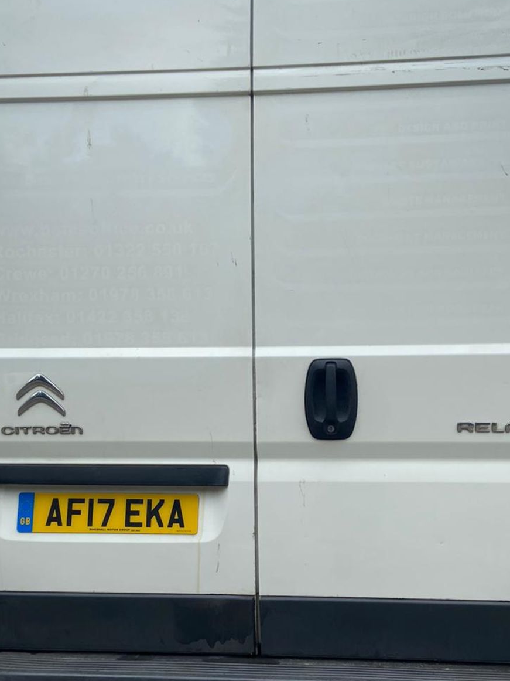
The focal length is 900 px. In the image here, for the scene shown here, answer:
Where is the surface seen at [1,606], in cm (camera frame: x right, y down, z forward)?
(-88, 92, 304)

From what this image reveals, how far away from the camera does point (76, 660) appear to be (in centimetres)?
300

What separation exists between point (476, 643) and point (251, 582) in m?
0.76

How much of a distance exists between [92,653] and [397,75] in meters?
2.16

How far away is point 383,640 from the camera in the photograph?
290cm

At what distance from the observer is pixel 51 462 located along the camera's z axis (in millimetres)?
2998

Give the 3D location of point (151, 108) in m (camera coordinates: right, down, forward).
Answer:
(-0.33, -0.74, 2.93)

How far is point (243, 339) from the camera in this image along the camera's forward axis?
2.91 meters

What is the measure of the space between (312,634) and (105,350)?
1.17 meters

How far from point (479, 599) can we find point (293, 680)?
0.66 metres

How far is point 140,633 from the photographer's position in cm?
300

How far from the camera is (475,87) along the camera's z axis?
282cm

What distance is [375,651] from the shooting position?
9.56 feet

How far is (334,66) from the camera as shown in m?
2.87

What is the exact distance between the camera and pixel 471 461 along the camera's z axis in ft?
9.35

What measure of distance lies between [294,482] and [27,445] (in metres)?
0.90

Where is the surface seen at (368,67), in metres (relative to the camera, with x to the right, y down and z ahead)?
(0.35, -0.84, 2.85)

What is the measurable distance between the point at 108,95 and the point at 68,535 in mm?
1455
